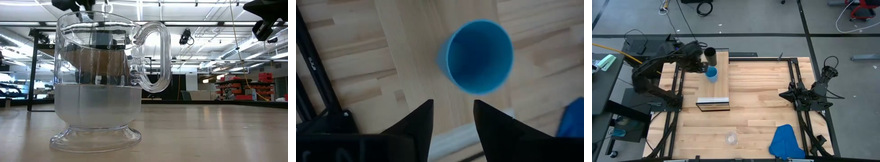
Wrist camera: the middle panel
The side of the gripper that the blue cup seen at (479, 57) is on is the right.
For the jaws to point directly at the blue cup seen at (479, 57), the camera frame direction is up.
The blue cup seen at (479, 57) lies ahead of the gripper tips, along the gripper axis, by 11.5 centimeters.
